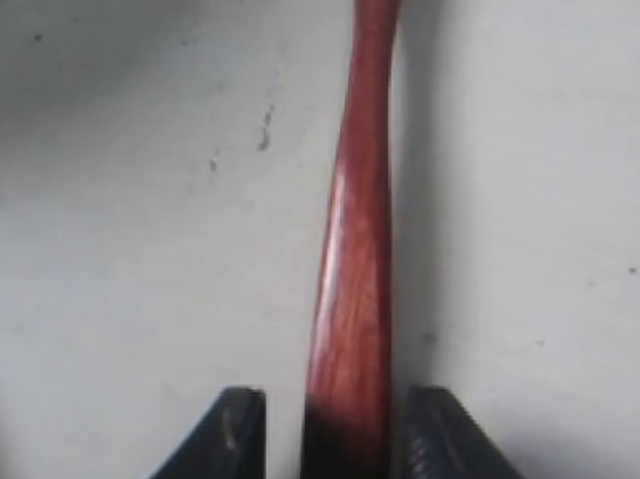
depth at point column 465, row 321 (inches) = 5.5
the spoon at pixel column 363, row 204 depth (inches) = 5.1
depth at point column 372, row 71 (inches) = 5.4
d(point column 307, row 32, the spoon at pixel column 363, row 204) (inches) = 1.7
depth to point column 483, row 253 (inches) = 5.6
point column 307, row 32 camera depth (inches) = 6.1
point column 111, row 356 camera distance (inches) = 5.6
